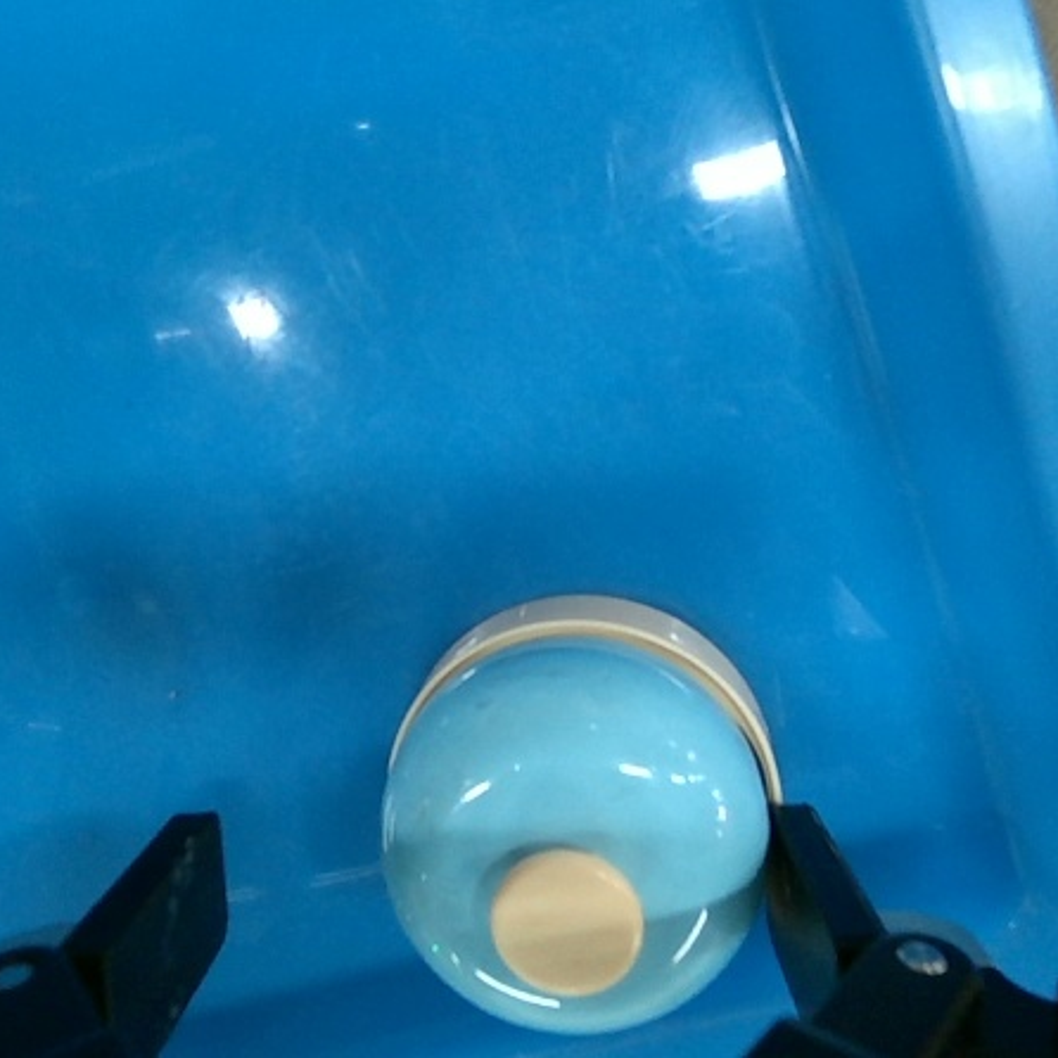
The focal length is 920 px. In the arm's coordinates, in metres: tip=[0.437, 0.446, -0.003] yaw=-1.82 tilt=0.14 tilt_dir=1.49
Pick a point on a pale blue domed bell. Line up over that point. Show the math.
Pale blue domed bell: at (575, 852)
Where the gripper would land: (493, 826)
Gap right in the picture ≈ 0.018 m
Gap up in the picture ≈ 0.017 m (measured in the arm's xy plane; from this camera angle, the point appears below the landing spot)
Picture right, in the arm's axes = (cos(yaw), sin(yaw)) = (cos(-1.82), sin(-1.82)) = (-0.247, -0.969)
Picture up, in the arm's axes = (-sin(yaw), cos(yaw)) = (0.969, -0.247)
Move = gap right × picture right + gap up × picture up = 0.018 × (-0.247, -0.969) + 0.017 × (0.969, -0.247) = (0.012, -0.022) m
New position = tip + move = (0.437, 0.446) + (0.012, -0.022) = (0.449, 0.424) m
Distance to move = √(0.012² + (-0.022)²) = 0.025 m
Lined up before moving (within 0.02 m)? 0.025 ≥ 0.02, so no
